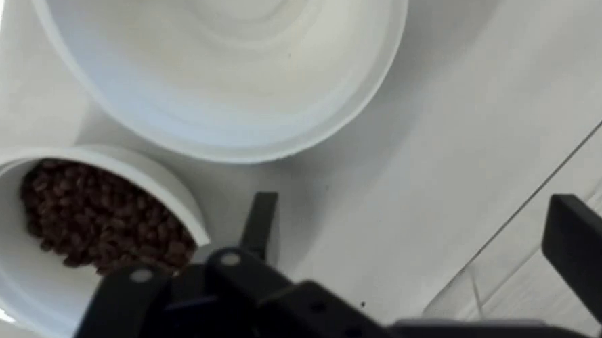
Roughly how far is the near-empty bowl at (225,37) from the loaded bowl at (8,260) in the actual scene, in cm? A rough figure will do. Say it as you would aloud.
Nineteen centimetres.
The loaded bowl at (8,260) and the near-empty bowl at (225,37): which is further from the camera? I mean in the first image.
The loaded bowl.
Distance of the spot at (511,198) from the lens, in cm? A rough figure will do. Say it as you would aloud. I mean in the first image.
Twenty-eight centimetres.
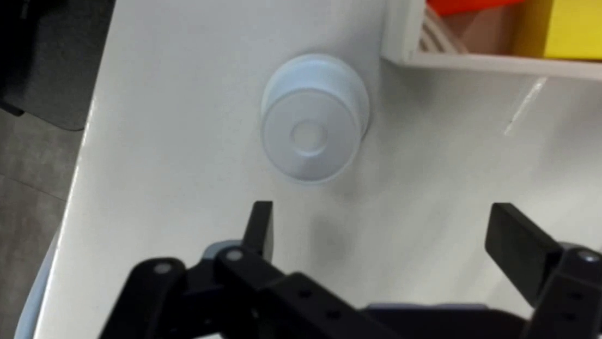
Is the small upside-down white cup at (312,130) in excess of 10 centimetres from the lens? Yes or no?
Yes.
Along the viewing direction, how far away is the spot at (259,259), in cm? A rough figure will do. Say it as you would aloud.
Eleven centimetres.
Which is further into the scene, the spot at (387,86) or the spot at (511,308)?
The spot at (511,308).
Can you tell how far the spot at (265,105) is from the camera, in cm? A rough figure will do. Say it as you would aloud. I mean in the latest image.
Eighteen centimetres.
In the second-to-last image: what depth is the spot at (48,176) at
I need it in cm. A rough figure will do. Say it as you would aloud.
Twenty-nine centimetres.
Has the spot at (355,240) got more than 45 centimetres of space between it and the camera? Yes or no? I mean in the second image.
No.
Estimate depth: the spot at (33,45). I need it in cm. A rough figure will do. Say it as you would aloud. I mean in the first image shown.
Twenty-eight centimetres.
